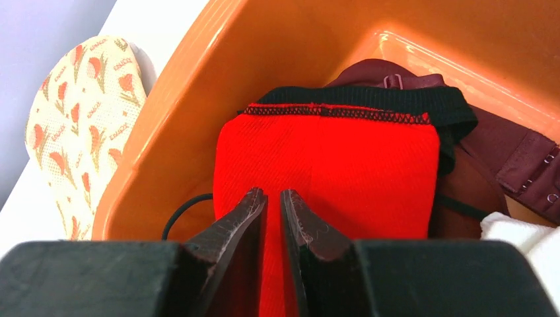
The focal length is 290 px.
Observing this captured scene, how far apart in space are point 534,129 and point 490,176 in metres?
0.05

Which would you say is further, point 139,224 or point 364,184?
point 139,224

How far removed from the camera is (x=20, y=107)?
16.47 inches

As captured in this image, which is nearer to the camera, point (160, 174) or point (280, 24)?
point (280, 24)

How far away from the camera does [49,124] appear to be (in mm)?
322

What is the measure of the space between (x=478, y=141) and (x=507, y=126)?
2.0cm

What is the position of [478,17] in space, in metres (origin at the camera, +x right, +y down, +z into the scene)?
(0.110, -0.077, 0.155)

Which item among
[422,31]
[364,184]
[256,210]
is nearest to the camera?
[256,210]

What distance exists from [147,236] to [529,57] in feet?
0.84

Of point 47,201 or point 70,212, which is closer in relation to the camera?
point 70,212

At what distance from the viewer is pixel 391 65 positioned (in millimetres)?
188

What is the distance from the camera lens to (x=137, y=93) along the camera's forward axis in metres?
0.28

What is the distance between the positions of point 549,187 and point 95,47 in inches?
16.18

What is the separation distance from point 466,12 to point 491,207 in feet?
0.35

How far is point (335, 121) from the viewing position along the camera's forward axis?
0.501 ft

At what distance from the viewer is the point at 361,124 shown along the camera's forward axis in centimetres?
15.0

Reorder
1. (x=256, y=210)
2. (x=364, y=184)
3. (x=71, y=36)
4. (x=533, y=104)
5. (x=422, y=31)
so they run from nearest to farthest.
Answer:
(x=256, y=210), (x=364, y=184), (x=533, y=104), (x=422, y=31), (x=71, y=36)

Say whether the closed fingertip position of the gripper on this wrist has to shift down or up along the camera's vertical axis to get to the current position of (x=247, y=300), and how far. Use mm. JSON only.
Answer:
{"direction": "down", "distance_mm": 22}

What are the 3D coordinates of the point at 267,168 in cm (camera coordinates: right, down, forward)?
(-0.6, 0.5, 15.7)

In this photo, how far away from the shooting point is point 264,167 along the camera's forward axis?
0.16 metres

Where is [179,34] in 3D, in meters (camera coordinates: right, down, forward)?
(-0.109, -0.137, 0.316)

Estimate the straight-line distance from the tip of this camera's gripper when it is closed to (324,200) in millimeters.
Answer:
28

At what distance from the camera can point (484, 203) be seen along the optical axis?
0.14 meters

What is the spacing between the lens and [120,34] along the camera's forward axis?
0.37m

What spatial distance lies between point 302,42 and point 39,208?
1.493 feet

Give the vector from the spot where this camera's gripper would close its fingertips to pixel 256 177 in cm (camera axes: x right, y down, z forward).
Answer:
(-0.9, -0.8, 0.8)

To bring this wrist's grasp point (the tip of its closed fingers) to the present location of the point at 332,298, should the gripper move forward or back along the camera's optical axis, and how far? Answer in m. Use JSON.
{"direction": "back", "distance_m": 0.112}
